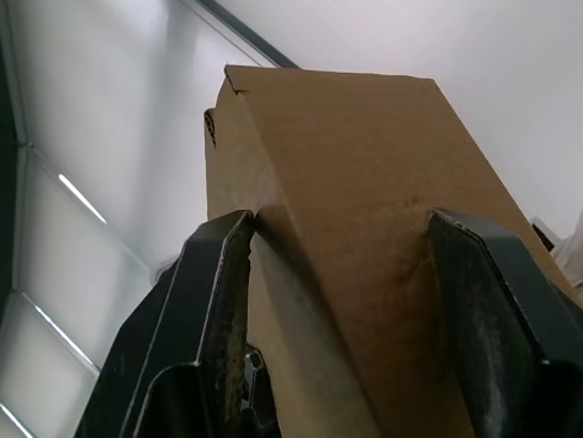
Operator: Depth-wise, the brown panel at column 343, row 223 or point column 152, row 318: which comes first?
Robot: point column 152, row 318
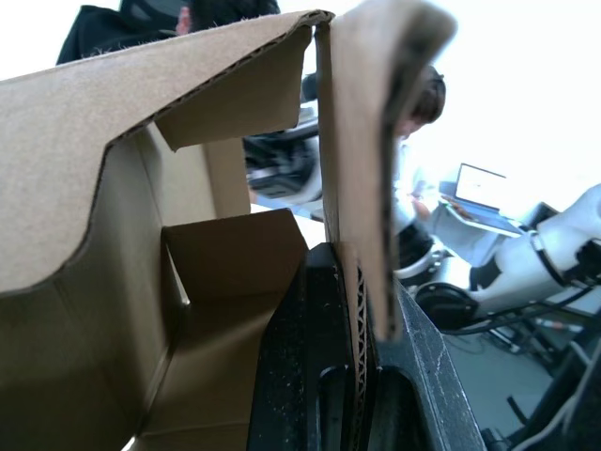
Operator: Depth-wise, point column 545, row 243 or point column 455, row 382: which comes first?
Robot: point column 455, row 382
